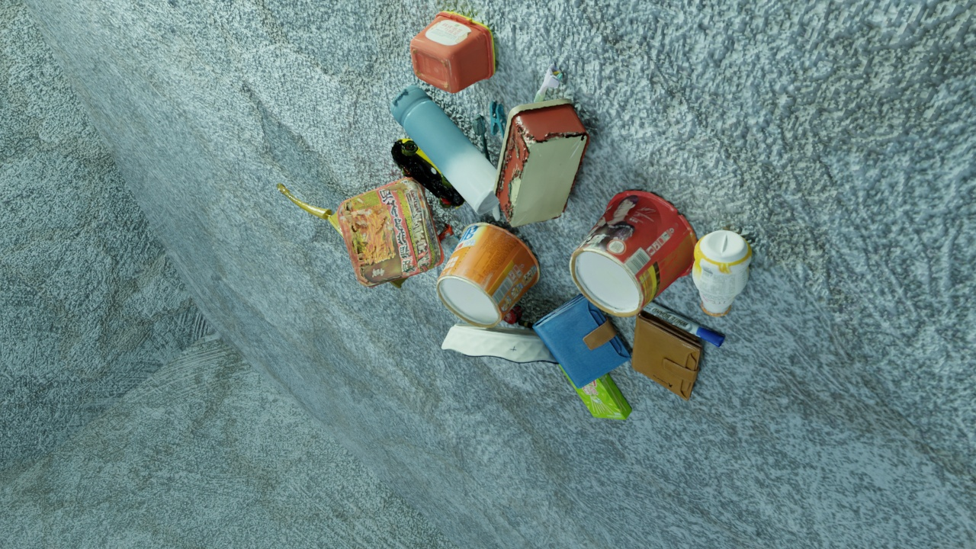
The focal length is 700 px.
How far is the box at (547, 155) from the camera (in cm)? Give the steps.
Opposite edges: (555, 99), (527, 224)
Physical size across the line of sight: about 16.2 cm
Apparent size = sqrt((555 - 527)^2 + (224 - 99)^2) = 128 px
Depth = focal length * physical size / apparent size = 700 * 16.2 / 128 = 88.6 cm
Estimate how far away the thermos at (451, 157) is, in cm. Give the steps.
Opposite edges: (397, 95), (497, 209)
Physical size across the line of sight: about 22.1 cm
Apparent size = sqrt((497 - 397)^2 + (209 - 95)^2) = 152 px
Depth = focal length * physical size / apparent size = 700 * 22.1 / 152 = 101.8 cm
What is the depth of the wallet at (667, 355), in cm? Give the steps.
Opposite edges: (634, 338), (699, 369)
Physical size across the line of sight: about 10.6 cm
Apparent size = sqrt((699 - 634)^2 + (369 - 338)^2) = 72 px
Depth = focal length * physical size / apparent size = 700 * 10.6 / 72 = 103.1 cm
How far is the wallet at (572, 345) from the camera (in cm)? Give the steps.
Opposite edges: (560, 306), (608, 373)
Physical size across the line of sight: about 13.0 cm
Apparent size = sqrt((608 - 560)^2 + (373 - 306)^2) = 82 px
Depth = focal length * physical size / apparent size = 700 * 13.0 / 82 = 111.0 cm
